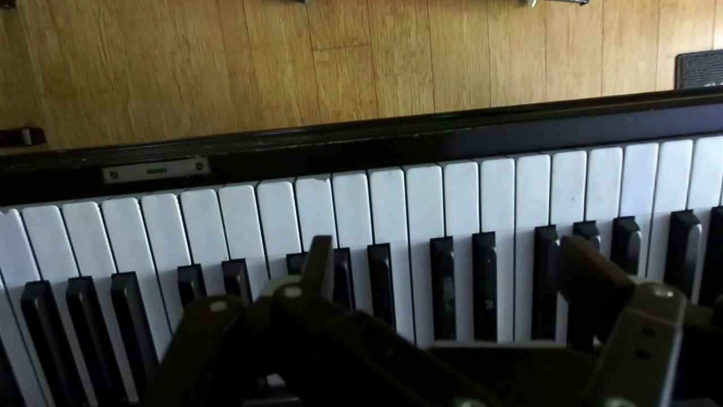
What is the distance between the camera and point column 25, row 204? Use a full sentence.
From the viewpoint of this photo, point column 25, row 204 is 26.8 cm away.
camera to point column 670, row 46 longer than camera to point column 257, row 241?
yes
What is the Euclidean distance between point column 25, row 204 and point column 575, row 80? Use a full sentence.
In the real scene, point column 25, row 204 and point column 575, row 80 are separated by 106.3 cm, point to point.
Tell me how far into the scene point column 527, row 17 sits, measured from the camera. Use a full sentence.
In this image, the depth of point column 527, row 17 is roughly 94.9 cm.
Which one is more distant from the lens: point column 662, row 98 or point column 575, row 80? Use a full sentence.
Given point column 662, row 98 and point column 575, row 80, the farther one from the lens is point column 575, row 80.
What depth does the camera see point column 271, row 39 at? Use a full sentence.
The depth of point column 271, row 39 is 92.3 cm.
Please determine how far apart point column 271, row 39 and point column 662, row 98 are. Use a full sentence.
Point column 662, row 98 lies at a distance from point column 271, row 39 of about 80.7 cm.
